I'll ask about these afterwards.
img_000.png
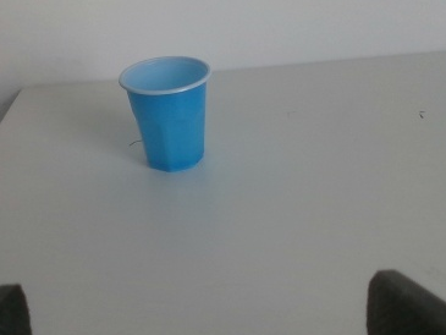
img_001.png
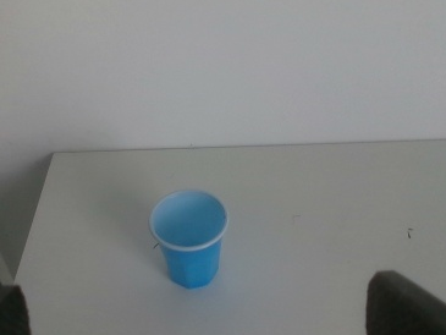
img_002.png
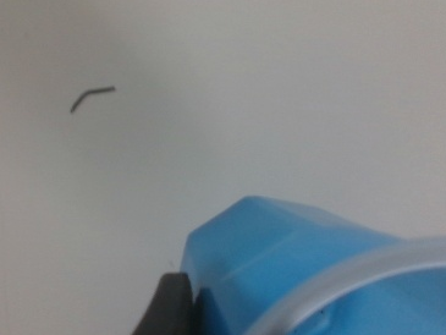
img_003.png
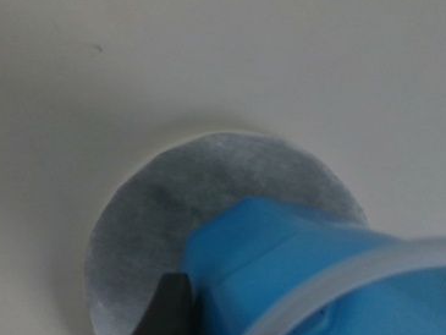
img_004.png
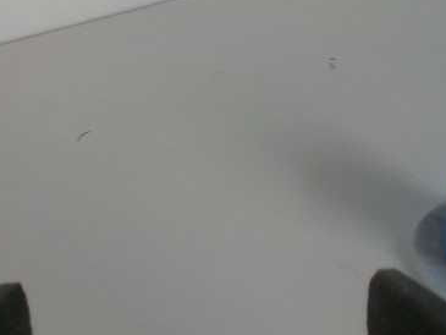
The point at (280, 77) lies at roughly 549 millimeters from the camera.
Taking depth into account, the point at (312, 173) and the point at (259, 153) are 52 millimeters apart.
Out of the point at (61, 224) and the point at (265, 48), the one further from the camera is the point at (265, 48).
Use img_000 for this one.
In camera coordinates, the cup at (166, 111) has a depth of 415 millimeters.
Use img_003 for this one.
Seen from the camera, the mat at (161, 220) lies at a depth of 160 millimeters.
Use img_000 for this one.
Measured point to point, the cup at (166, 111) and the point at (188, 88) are 24 millimeters apart.
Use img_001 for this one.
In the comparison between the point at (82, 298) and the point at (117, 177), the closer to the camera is the point at (82, 298).
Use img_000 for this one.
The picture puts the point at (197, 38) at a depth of 612 millimeters.
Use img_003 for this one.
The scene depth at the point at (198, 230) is 163 millimeters.
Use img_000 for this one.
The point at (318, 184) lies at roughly 423 millimeters from the camera.
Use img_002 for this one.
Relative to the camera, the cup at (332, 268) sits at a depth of 162 millimeters.
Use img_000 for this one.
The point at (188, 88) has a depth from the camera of 409 millimeters.
